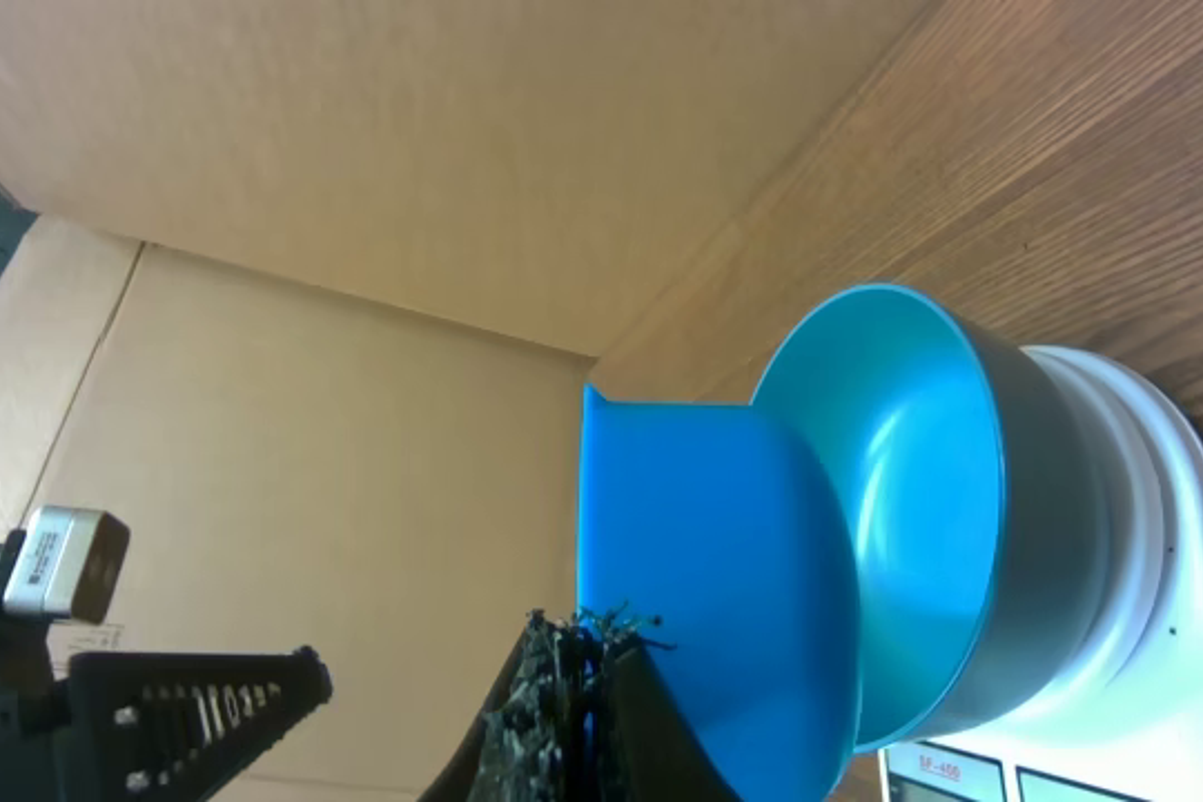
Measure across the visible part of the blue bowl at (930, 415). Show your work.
Physical size: about 14.3 cm
Opposite edges: (878, 286), (1007, 710)
Apparent size = sqrt((1007 - 878)^2 + (710 - 286)^2) = 443 px
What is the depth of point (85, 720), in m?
0.23
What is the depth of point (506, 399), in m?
1.03
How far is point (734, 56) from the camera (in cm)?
50.6
